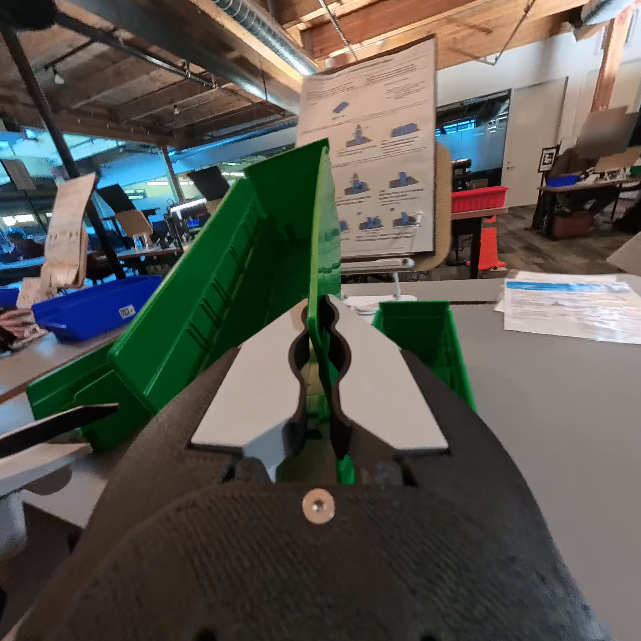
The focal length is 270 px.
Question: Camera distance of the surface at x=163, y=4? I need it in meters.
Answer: Around 2.426 meters.

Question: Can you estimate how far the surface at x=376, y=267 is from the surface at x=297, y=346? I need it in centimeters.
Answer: Roughly 44.9 centimeters.

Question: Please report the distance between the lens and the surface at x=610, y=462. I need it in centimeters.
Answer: Depth: 25.9 centimeters.

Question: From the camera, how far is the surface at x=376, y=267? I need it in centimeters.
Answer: Its depth is about 51.7 centimeters.

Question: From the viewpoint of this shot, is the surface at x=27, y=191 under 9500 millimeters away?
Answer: Yep.

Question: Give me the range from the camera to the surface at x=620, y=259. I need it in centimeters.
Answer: Somewhere near 199.6 centimeters.

